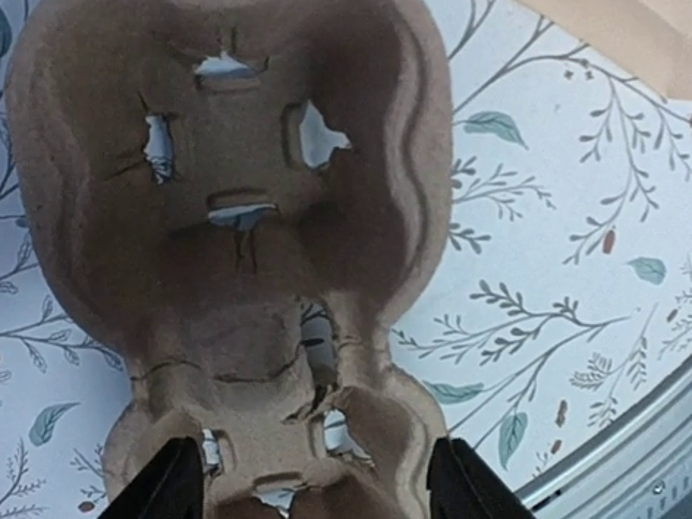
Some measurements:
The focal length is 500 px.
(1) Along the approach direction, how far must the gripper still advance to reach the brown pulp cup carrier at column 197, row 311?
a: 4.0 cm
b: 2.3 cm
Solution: a: 4.0 cm
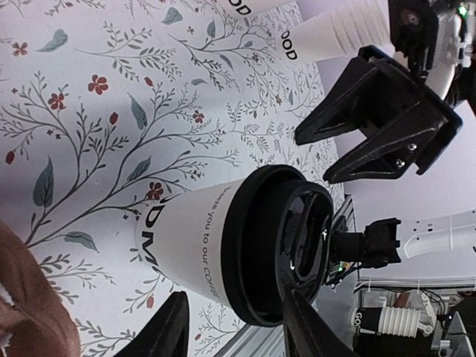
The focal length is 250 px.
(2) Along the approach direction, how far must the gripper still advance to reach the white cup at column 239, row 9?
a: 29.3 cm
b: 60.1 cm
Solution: a: 29.3 cm
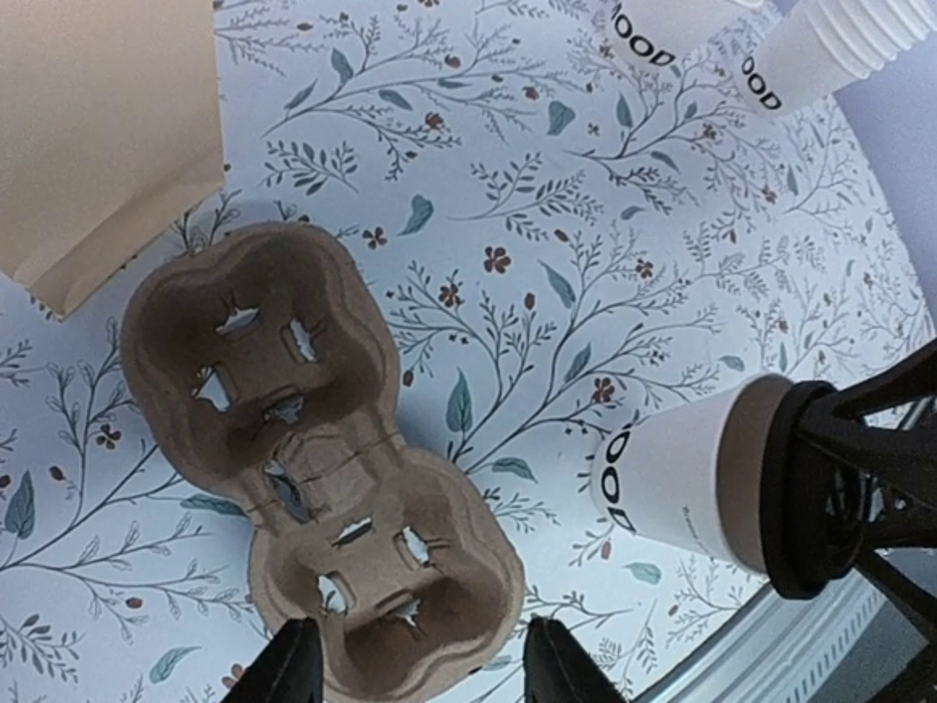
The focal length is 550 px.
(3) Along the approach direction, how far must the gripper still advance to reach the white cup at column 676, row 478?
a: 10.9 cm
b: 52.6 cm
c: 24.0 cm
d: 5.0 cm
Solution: a: 10.9 cm
